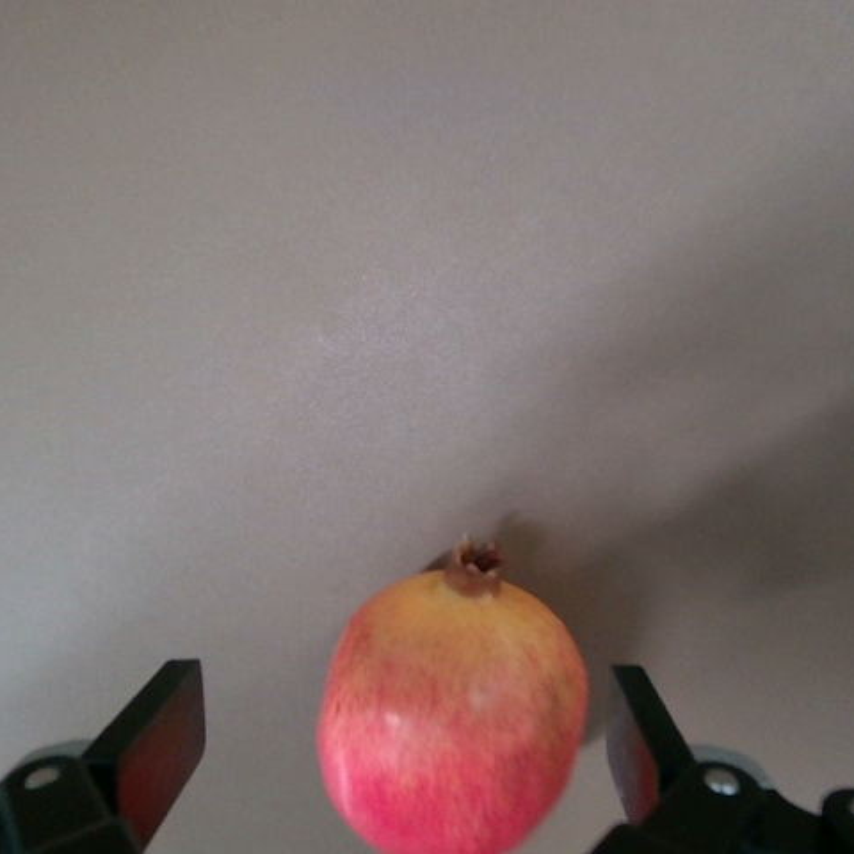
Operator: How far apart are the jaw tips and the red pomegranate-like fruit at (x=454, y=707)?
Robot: Distance is 1.2 cm.
